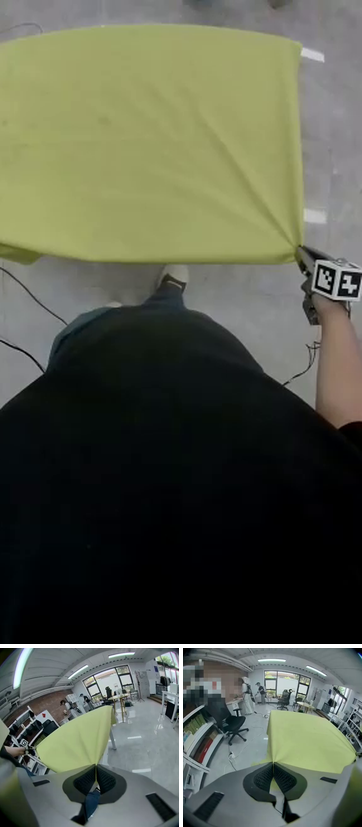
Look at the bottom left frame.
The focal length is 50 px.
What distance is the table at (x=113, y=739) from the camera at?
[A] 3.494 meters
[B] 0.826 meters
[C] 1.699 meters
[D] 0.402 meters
B
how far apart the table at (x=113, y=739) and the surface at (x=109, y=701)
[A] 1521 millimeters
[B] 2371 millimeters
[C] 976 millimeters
B
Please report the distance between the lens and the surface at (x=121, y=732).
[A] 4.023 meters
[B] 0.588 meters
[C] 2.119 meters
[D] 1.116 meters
D
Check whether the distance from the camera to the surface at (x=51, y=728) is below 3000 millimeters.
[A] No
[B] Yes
B
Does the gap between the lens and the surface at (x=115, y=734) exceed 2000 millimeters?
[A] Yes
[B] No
B
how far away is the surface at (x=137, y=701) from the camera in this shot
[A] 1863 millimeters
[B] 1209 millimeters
A
